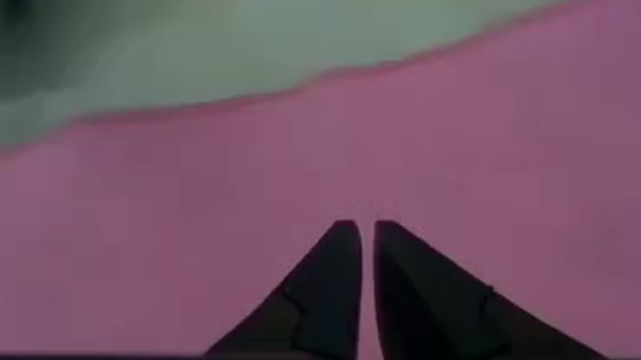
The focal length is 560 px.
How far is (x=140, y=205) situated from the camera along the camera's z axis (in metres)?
0.193

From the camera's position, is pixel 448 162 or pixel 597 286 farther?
pixel 448 162

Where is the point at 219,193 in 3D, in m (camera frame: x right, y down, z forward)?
(-0.035, 0.005, 0.192)

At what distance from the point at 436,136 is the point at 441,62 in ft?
0.118

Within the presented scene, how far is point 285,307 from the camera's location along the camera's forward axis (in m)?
0.069

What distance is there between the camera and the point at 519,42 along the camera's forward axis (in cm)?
21.5

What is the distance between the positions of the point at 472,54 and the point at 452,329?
16.9 cm

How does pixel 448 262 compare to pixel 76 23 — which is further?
pixel 76 23

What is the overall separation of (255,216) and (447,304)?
0.120 m

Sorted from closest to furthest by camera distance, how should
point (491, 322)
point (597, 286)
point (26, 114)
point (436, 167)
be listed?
point (491, 322)
point (597, 286)
point (436, 167)
point (26, 114)

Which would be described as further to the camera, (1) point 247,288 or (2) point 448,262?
(1) point 247,288

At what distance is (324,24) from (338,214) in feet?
0.302

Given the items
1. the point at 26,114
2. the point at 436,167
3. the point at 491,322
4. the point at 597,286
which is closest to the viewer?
the point at 491,322

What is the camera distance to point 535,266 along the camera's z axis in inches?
6.53

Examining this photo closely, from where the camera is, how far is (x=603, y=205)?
0.174 metres

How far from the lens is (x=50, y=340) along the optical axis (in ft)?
0.558

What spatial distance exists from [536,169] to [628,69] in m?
0.059

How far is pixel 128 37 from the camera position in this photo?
0.803 ft

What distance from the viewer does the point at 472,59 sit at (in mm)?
213

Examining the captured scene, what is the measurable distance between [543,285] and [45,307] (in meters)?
0.152

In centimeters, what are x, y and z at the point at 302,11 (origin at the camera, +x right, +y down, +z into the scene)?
(-0.8, -7.3, 24.0)

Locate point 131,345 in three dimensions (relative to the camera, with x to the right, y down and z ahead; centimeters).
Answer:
(-5.6, 4.9, 16.6)

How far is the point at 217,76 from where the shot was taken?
0.733 feet
